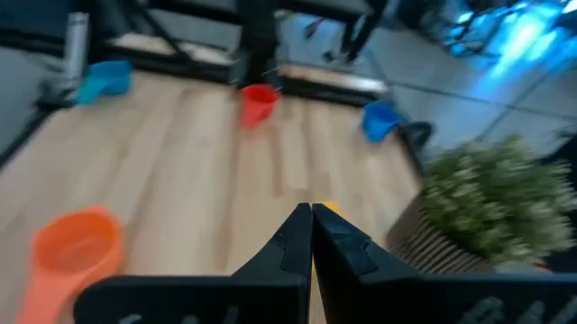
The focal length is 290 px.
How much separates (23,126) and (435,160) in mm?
650

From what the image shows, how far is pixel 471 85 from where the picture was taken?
357.8 cm

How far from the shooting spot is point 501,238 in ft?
1.06

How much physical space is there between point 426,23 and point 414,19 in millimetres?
223

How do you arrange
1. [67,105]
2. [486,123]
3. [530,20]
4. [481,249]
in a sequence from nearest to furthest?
[481,249] < [67,105] < [486,123] < [530,20]

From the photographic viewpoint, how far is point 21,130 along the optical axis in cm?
48.0

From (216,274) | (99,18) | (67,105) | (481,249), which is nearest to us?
(481,249)

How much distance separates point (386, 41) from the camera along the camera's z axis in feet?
13.53

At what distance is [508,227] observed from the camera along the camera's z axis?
32.2 centimetres

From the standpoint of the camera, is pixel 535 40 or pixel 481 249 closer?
pixel 481 249

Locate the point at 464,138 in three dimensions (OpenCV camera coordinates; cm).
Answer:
(159.9, -23.0, 260.4)

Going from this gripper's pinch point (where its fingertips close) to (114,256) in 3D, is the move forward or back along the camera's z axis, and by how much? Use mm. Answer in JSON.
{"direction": "forward", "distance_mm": 227}

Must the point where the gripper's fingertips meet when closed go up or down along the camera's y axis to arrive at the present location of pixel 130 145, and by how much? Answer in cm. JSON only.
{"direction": "up", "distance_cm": 5.1}

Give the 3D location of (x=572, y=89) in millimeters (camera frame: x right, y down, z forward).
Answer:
(4288, -1113, 4342)

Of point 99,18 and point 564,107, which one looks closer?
point 99,18

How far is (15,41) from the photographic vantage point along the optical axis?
625 mm

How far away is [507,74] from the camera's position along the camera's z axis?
13.828 feet

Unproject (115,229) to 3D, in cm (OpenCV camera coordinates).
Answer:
(-20.6, 8.0, 35.2)

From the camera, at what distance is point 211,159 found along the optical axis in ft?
1.74

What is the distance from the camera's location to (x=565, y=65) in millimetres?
4337

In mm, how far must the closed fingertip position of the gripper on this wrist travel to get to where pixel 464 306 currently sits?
74

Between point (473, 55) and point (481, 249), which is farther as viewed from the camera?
point (473, 55)

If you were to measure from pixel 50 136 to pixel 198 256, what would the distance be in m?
0.34

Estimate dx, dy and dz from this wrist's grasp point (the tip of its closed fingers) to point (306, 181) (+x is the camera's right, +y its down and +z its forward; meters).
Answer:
(0.028, 0.014, 0.437)

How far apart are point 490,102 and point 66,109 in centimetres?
398.2

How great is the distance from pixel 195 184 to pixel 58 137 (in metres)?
0.25

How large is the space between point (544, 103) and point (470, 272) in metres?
4.60
